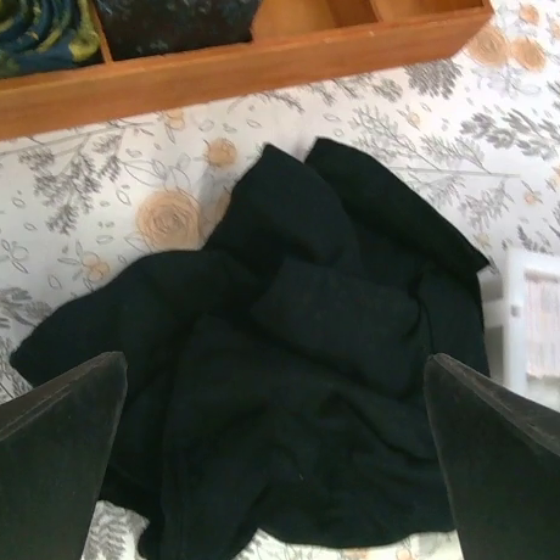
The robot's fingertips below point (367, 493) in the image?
No.

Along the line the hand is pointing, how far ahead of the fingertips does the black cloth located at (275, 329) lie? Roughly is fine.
Only counting the approach direction, the black cloth located at (275, 329) is forward of the fingertip plane by 7cm.

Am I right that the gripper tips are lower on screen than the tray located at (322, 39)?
Yes.

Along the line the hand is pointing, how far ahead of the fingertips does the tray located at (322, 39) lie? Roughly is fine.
Only counting the approach direction, the tray located at (322, 39) is forward of the fingertip plane by 23cm.

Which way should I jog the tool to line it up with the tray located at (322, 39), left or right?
To bring the tool in line with the tray located at (322, 39), nudge it right.

